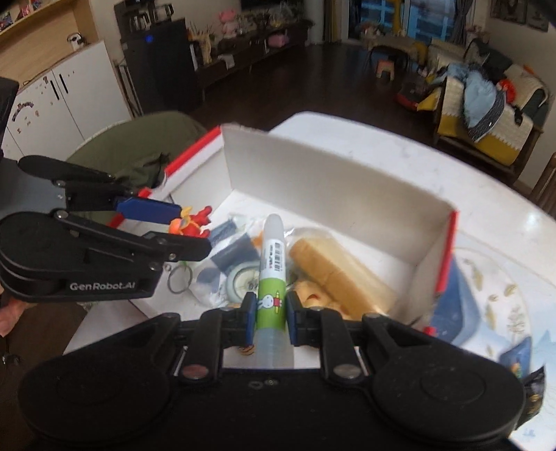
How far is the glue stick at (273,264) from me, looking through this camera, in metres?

0.156 metres

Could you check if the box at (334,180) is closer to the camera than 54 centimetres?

Yes

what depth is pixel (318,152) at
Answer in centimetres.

25.2 centimetres

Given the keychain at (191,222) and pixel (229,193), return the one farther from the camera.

Pixel (229,193)

